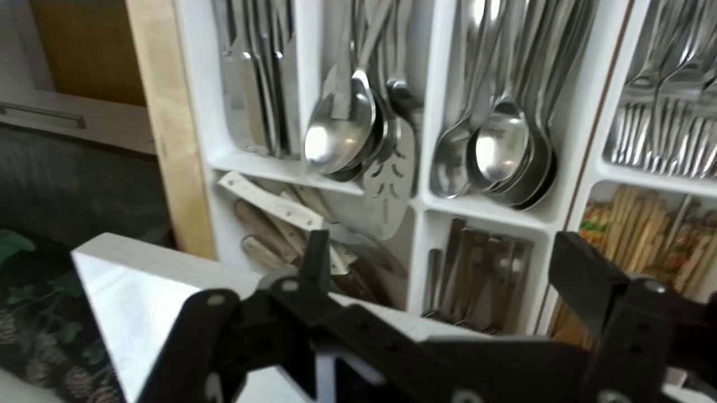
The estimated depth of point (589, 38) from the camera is 314 millimeters.
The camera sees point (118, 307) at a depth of 416 millimeters.
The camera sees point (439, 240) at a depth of 437 millimeters.
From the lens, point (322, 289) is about 129 millimeters away.
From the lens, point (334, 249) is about 458 millimeters away.
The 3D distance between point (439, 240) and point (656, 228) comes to 192 millimeters.
